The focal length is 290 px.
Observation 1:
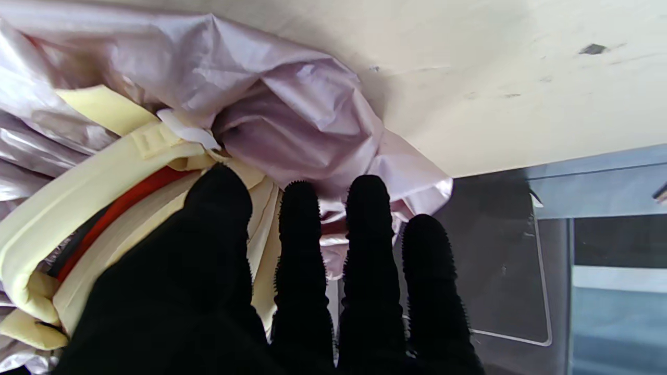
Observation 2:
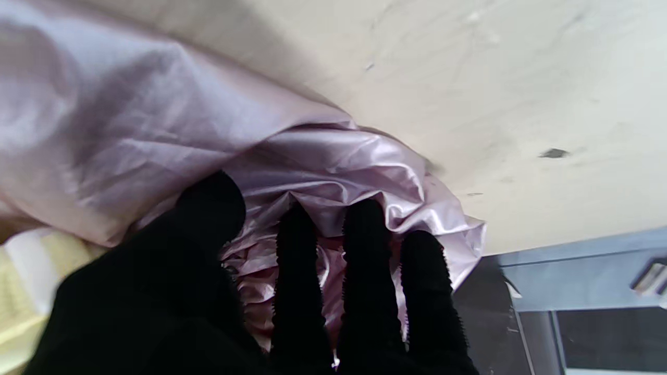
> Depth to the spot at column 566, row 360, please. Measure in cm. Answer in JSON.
{"answer_cm": 33.0}
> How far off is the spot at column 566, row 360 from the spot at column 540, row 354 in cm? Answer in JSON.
{"answer_cm": 2.5}
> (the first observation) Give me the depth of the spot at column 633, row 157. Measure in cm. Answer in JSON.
{"answer_cm": 33.6}
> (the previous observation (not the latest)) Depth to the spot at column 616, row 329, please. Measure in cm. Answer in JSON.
{"answer_cm": 33.8}
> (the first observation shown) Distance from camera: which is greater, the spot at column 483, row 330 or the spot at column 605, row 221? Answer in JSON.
{"answer": "spot at column 483, row 330"}
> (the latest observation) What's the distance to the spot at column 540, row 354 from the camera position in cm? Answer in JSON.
{"answer_cm": 34.6}
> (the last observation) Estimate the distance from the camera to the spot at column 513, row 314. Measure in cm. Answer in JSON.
{"answer_cm": 37.4}
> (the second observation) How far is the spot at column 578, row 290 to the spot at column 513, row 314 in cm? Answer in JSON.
{"answer_cm": 7.9}
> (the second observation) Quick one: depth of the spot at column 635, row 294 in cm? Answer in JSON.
{"answer_cm": 31.0}
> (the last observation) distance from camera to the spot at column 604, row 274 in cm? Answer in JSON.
{"answer_cm": 33.0}
